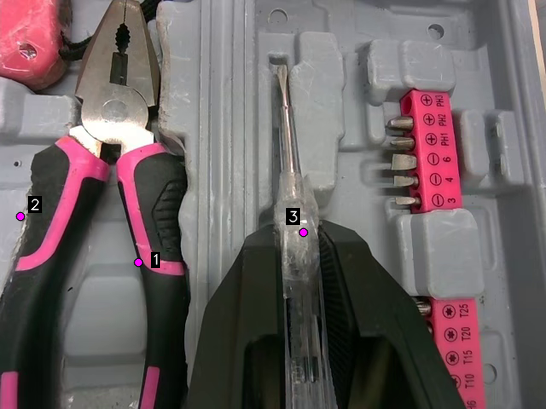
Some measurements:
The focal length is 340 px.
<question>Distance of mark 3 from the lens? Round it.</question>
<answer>around 4 in</answer>
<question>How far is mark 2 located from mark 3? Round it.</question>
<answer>around 4 in</answer>
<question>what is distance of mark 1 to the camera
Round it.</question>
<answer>around 5 in</answer>
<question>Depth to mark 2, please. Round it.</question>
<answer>around 4 in</answer>
